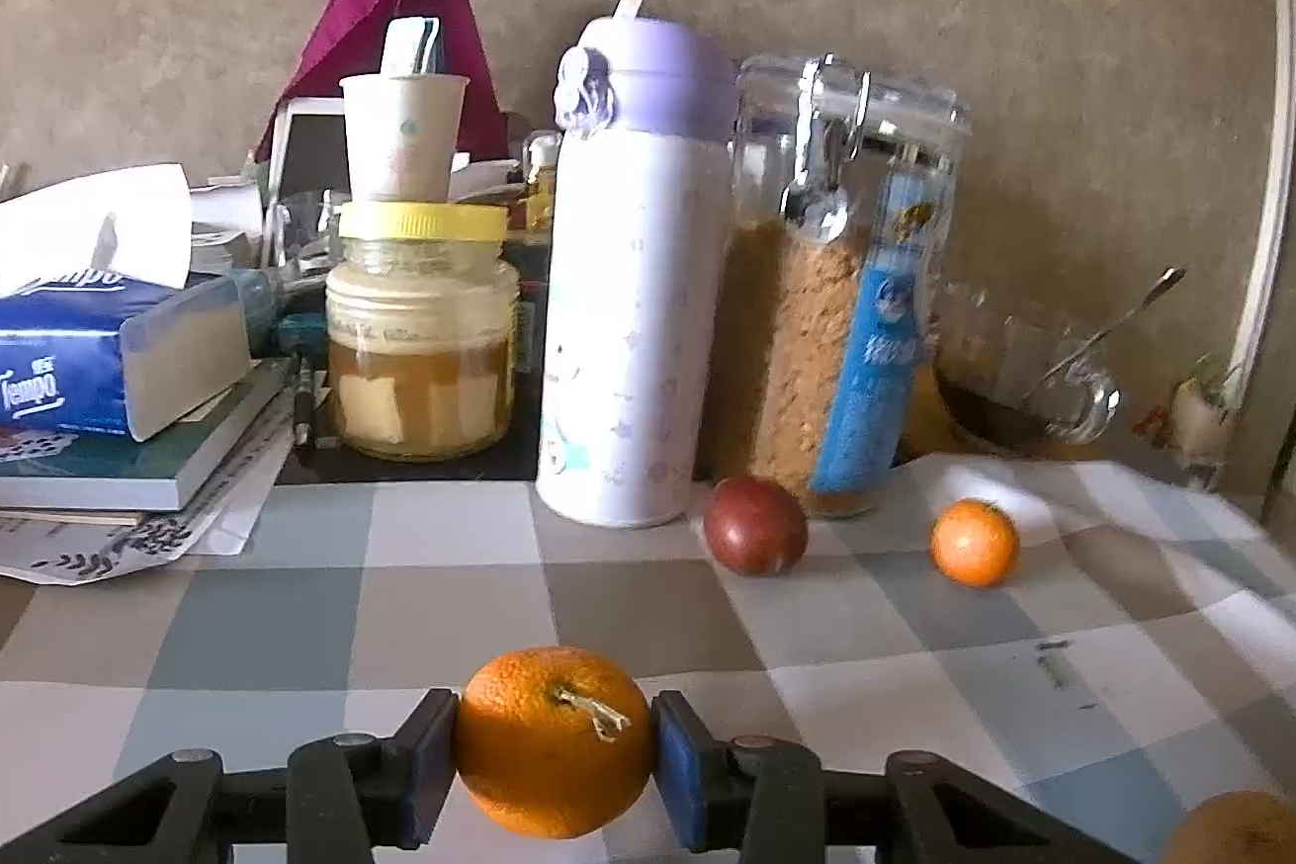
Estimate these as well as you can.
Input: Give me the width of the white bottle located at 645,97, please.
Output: Approximately 0.062 metres
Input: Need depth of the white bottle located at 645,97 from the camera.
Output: Approximately 0.213 metres
